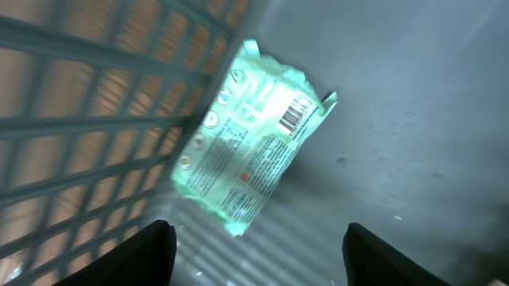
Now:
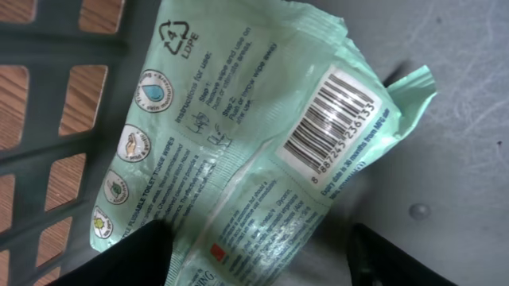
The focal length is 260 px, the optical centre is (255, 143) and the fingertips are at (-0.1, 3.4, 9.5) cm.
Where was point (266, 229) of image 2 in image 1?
[269, 159]
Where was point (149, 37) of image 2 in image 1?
[222, 76]
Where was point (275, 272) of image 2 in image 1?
[272, 182]
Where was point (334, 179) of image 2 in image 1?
[297, 133]
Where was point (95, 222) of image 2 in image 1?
[183, 161]
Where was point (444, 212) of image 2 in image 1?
[352, 162]
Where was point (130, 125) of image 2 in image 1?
[212, 111]
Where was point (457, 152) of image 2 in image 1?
[354, 132]
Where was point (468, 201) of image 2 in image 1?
[362, 155]
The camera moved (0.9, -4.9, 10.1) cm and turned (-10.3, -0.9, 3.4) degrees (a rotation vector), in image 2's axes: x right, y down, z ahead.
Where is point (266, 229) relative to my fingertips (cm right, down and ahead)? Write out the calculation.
In image 1: (269, 159)
Lens distortion: small
With the camera's turn undone = (269, 159) rotated by (10.3, 0.9, -3.4) degrees = (273, 111)
Shift in y = 111 - 229 = -118 px
Pixels from centre = 111 - 143 = -32 px
Depth = (focal length × move down - pixels from centre × move ahead) / shift = (260 × (-4.9) - (-32) × 10.1) / (-118) = (-1274 - (-323.2)) / (-118) = -950.8 / (-118) = 8.1 cm
Right of the camera = (x - centre x) × depth / focal length = (266 - 255) × 8.1 / 260 = 0.3 cm
Down from the camera = (y - centre y) × depth / focal length = (229 - 143) × 8.1 / 260 = 2.7 cm
Offset = (right, down, depth) - fingertips = (0.3, 2.7, 8.1) - (-0.1, 3.4, 9.5) = (0.4, -0.7, -1.4) cm
If I closed now, would that point be between the fingertips? maybe
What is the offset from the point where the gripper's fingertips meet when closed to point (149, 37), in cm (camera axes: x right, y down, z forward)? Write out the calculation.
In image 1: (222, 76)
Lens distortion: small
With the camera's turn undone = (222, 76) rotated by (10.3, 0.9, -3.4) degrees = (219, 26)
Shift in x = 219 - 149 = 70 px
Pixels from centre = 219 - 255 = -36 px
Depth = (focal length × move right - pixels from centre × move ahead) / shift = (260 × 0.9 - (-36) × 10.1) / 70 = (234 - (-363.6)) / 70 = 597.6 / 70 = 8.5 cm
Right of the camera = (x - centre x) × depth / focal length = (149 - 255) × 8.5 / 260 = -3.5 cm
Down from the camera = (y - centre y) × depth / focal length = (37 - 143) × 8.5 / 260 = -3.5 cm
Offset = (right, down, depth) - fingertips = (-3.5, -3.5, 8.5) - (-0.1, 3.4, 9.5) = (-3.4, -6.9, -1.0) cm
If I closed now, would that point be between the fingertips? no
